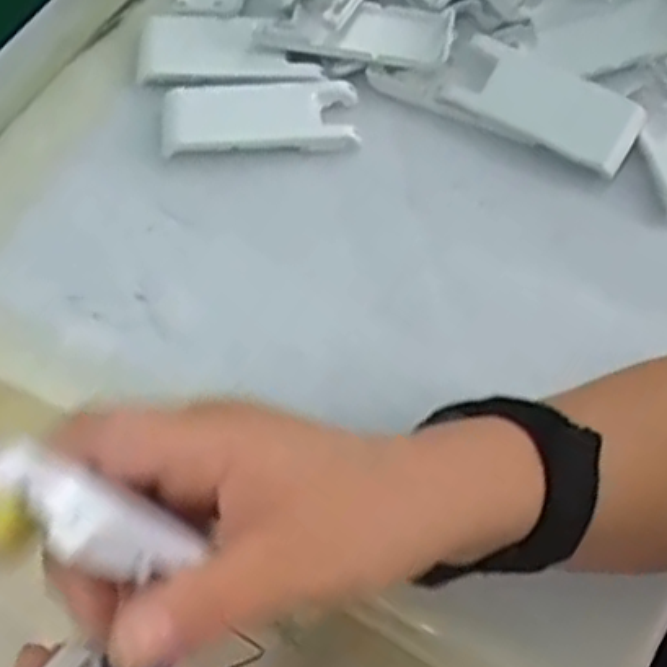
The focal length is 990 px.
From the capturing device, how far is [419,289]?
19.28 inches

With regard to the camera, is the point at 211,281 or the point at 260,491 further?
the point at 211,281

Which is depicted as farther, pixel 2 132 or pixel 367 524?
pixel 2 132

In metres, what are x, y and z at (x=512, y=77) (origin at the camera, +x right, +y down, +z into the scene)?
(0.093, -0.133, 0.530)

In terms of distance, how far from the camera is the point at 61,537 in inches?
9.77

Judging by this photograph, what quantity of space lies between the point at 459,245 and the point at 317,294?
7.5cm

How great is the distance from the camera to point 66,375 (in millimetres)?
461

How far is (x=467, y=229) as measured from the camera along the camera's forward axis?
1.644 feet

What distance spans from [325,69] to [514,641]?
306 mm

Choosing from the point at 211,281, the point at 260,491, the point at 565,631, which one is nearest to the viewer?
the point at 260,491

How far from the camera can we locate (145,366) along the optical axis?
0.47 meters

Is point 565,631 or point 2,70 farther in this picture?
point 2,70

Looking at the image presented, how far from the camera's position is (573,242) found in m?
0.50

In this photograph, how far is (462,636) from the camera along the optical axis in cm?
41.0

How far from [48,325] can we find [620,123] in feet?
0.99

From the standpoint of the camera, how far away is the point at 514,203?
20.13 inches

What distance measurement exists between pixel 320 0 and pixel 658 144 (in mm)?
189

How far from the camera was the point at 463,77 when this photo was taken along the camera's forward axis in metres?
0.54

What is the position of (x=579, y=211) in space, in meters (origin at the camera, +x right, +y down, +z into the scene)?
(0.124, -0.061, 0.509)

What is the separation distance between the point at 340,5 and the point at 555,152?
13.5cm

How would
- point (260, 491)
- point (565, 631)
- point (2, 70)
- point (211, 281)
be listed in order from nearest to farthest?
1. point (260, 491)
2. point (565, 631)
3. point (211, 281)
4. point (2, 70)

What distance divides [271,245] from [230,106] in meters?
0.08

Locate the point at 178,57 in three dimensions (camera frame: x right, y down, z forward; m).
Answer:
(-0.082, -0.145, 0.529)
